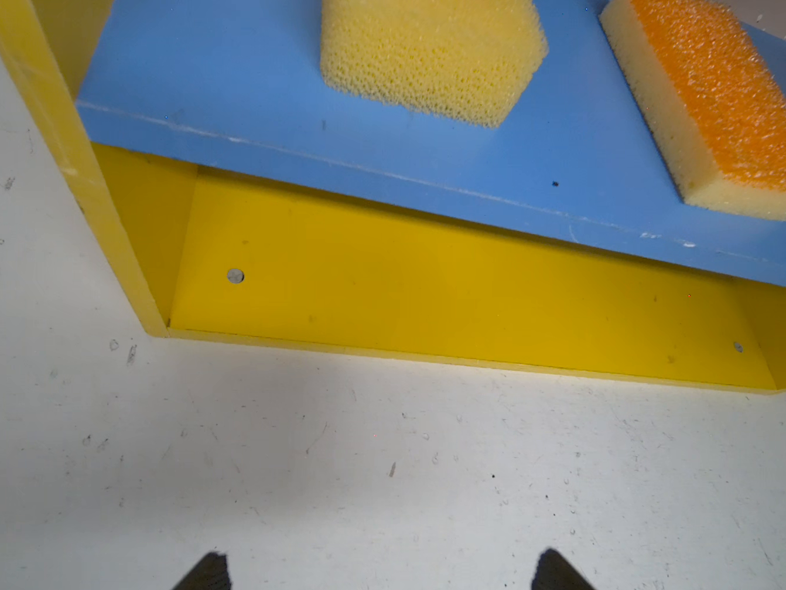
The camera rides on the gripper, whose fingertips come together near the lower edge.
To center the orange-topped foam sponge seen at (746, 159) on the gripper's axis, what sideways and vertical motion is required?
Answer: It's 143 mm to the right and 78 mm up in the gripper's frame.
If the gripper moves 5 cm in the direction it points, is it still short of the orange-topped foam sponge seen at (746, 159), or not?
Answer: Yes
